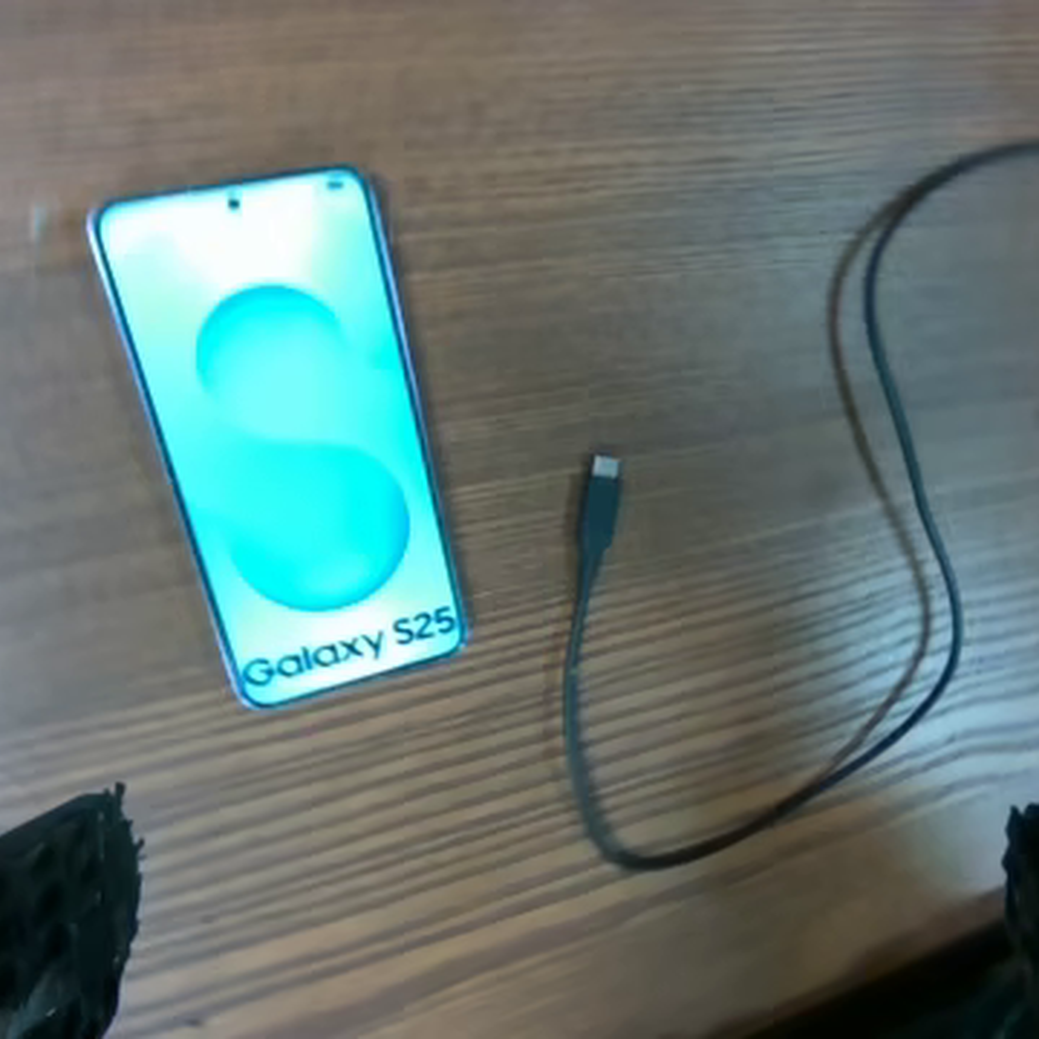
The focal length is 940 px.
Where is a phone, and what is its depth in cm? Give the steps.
Location: (246, 264)
Edge pixels: (224, 187), (368, 677)
Size in pixels = √((368 - 224)² + (677 - 187)²) = 511 px
True size ≈ 14.3 cm
Distance = focal length × true size / size in pixels = 940 × 14.3 / 511 = 26.3 cm
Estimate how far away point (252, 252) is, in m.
0.242
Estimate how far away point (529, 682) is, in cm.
31.6
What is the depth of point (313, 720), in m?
0.292
